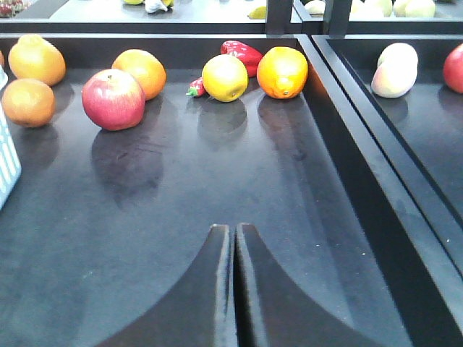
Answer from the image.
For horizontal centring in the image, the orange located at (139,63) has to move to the right.
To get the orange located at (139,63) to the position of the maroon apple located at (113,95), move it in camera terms 1.3 centimeters left, 7.4 centimeters down and 9.7 centimeters back.
